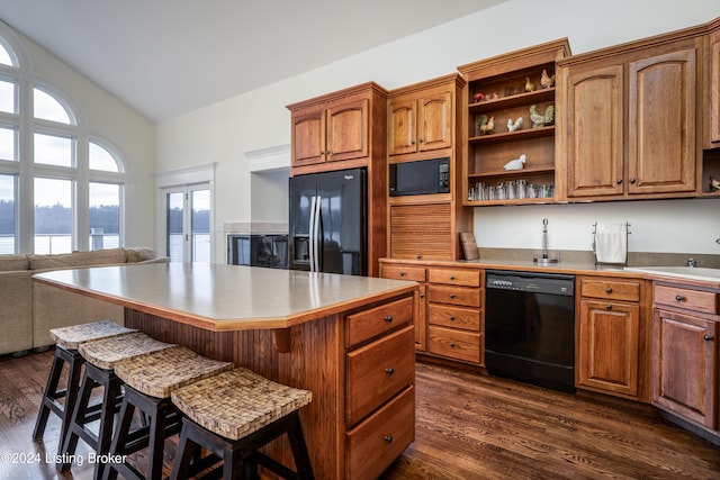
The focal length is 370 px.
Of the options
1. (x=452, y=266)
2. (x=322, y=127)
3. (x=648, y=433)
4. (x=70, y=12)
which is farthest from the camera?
(x=70, y=12)

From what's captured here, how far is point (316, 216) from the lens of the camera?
369cm

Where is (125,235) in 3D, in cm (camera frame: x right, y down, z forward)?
(-415, -8, 663)

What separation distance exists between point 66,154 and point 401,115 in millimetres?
5663

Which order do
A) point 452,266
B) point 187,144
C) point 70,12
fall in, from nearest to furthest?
point 452,266 → point 70,12 → point 187,144

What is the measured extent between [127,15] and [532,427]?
5.78 m

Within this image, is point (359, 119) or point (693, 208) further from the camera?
point (359, 119)

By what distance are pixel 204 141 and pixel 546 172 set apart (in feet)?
16.4

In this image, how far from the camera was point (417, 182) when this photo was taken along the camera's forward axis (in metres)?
3.40

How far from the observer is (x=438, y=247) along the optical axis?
333 centimetres

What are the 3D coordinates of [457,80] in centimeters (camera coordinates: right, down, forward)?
(83, -136, 319)

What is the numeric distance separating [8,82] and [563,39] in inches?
282

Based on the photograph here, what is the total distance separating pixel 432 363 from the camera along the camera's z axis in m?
3.18

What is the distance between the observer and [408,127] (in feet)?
11.3

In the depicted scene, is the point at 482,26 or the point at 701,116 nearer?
the point at 701,116

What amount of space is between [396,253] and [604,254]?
169 cm

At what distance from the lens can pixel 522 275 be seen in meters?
2.71

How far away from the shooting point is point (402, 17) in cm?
362

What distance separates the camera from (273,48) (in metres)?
4.40

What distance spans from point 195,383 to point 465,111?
9.58 feet

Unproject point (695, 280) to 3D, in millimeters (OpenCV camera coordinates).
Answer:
(1814, 219, 2023)

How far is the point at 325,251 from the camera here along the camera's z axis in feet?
12.0

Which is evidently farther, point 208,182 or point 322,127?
point 208,182
